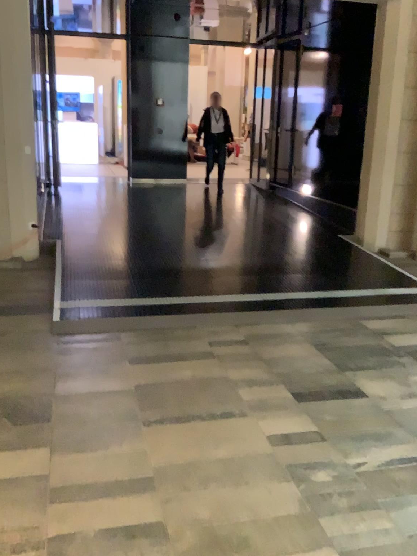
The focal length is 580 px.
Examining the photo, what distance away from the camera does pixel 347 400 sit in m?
3.37

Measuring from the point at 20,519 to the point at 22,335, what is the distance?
2.09 m

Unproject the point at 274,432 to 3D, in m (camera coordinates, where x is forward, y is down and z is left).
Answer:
(3.00, 0.80, -0.34)

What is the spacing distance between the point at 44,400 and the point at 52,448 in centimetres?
53

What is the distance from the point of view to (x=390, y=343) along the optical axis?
4.29 m

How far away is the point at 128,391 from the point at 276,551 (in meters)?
1.48

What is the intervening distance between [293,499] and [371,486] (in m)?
0.38

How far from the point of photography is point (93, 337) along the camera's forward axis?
423 cm

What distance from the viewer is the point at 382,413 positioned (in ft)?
10.6

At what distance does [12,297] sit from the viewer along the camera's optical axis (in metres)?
5.02

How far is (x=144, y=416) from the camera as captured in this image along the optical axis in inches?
123

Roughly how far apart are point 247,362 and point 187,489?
146 cm

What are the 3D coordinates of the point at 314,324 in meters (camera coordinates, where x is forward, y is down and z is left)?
(4.66, 0.38, -0.86)

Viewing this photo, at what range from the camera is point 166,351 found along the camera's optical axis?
13.2 feet

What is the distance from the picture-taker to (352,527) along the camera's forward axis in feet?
7.55

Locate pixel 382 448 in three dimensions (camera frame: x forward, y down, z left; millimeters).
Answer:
(2866, 850, -865)

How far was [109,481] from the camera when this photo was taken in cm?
256
